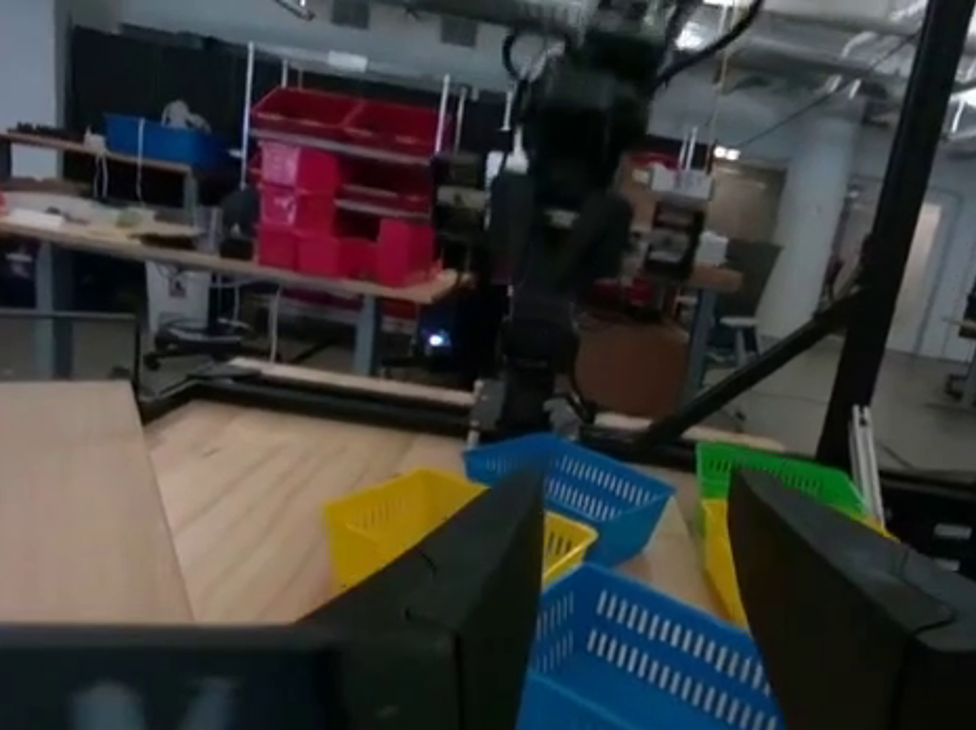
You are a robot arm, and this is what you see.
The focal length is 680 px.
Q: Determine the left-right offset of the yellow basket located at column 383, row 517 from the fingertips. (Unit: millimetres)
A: 160 mm left
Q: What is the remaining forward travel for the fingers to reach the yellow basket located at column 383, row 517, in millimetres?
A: around 339 mm
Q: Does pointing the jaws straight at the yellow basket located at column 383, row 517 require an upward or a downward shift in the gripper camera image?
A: down
